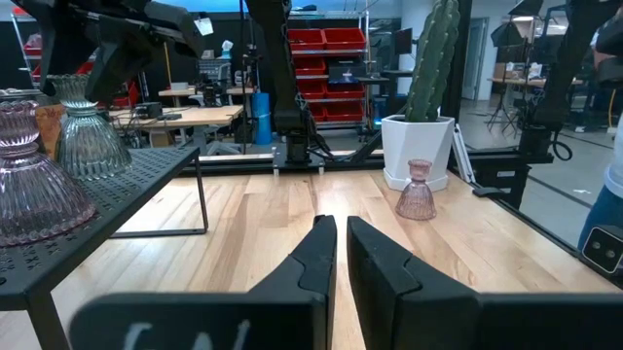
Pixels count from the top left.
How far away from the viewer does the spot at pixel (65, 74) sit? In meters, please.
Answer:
0.289 m
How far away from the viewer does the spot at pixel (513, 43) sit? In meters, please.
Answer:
3.739 m
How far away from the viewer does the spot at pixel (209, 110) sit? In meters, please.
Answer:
2.498 m
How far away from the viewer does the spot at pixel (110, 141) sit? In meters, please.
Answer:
0.298 m
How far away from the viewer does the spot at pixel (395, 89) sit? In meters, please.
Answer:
3.423 m
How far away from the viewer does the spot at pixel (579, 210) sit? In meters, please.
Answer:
2.100 m
